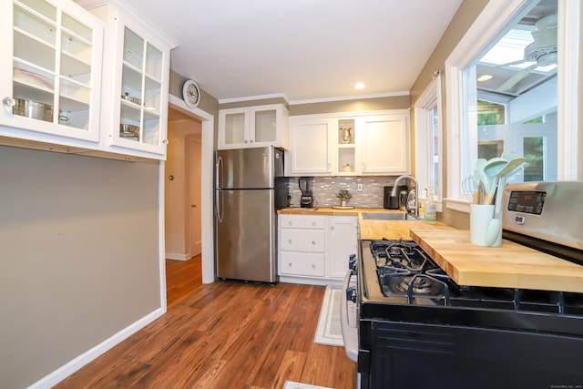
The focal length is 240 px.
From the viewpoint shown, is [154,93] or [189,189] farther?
[189,189]

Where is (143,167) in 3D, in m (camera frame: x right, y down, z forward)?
(-1.29, -0.24, 2.11)

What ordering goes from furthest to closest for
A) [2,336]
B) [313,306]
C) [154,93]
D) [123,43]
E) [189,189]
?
[189,189]
[313,306]
[154,93]
[123,43]
[2,336]

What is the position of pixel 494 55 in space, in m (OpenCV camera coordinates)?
(1.11, -0.76, 1.33)

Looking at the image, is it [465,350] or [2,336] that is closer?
[465,350]

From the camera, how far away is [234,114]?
328 cm

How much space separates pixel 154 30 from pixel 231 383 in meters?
2.45

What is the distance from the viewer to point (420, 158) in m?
2.65

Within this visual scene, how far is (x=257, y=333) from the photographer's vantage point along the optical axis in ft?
6.51

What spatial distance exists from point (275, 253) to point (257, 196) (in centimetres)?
75

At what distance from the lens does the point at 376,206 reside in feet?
10.8

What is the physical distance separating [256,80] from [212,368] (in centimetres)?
266

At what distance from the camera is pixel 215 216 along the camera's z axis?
3.16m

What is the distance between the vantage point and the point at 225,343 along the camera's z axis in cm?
186

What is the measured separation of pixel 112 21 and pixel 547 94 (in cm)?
226

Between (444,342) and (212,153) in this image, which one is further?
(212,153)

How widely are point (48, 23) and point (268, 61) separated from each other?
5.00 feet

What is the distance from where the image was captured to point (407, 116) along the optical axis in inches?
118

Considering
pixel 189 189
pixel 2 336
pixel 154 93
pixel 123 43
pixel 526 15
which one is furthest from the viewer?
pixel 189 189

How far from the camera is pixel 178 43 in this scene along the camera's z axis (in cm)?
200

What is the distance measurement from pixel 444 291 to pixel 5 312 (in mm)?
2048

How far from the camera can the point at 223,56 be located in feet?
7.29

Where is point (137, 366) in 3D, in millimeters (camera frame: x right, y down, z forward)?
(-1031, 1150, 1622)
